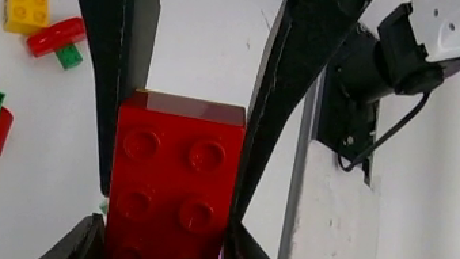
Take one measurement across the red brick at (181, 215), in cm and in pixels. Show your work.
Physical size ≈ 3.0 cm
Edge pixels: (110, 202), (226, 224)
Size in pixels = √((226 - 110)² + (224 - 202)²) = 118 px
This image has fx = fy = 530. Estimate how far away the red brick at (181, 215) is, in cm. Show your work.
Depth = focal length × physical size / size in pixels = 530 × 3.0 / 118 = 13.5 cm
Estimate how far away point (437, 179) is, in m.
0.725
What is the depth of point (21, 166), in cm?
40.9
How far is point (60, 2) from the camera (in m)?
0.466
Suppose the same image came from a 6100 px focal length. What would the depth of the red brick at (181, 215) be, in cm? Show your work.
Depth = focal length × physical size / size in pixels = 6100 × 3.0 / 118 = 155.1 cm
